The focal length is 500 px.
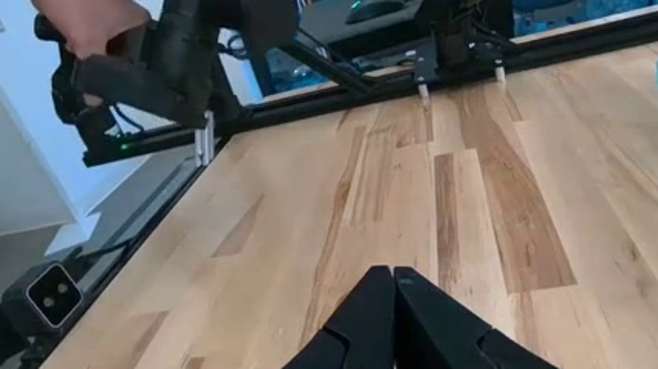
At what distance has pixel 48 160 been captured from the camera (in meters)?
2.52

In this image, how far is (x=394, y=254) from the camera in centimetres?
37.0

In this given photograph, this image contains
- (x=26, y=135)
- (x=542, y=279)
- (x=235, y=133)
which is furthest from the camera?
(x=26, y=135)

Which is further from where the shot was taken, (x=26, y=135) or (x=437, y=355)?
(x=26, y=135)

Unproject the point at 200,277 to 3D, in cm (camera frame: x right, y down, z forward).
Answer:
(-10.9, 7.9, 42.1)

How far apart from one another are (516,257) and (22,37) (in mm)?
2874

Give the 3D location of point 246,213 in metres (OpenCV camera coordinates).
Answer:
(-0.083, 0.030, 0.506)

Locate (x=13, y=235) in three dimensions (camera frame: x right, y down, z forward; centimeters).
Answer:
(-172.5, 27.8, 274.0)

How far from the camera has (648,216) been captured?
0.33m

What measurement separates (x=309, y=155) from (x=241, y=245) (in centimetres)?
18.7

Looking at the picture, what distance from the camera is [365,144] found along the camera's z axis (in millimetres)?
580

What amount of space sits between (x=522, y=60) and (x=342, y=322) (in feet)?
2.25

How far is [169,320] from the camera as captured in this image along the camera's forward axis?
37.8cm

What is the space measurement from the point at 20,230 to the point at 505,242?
118.05 inches

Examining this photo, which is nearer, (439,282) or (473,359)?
(473,359)

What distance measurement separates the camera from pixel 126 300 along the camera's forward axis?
0.42m

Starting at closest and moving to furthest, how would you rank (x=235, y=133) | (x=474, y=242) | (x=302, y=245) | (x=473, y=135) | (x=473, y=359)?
1. (x=473, y=359)
2. (x=474, y=242)
3. (x=302, y=245)
4. (x=473, y=135)
5. (x=235, y=133)

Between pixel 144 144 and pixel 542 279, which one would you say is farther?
pixel 144 144

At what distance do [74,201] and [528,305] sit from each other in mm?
2741

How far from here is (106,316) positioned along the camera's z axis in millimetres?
412

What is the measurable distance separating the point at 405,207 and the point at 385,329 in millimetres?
359

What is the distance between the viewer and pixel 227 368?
12.39 inches

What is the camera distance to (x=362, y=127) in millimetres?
638
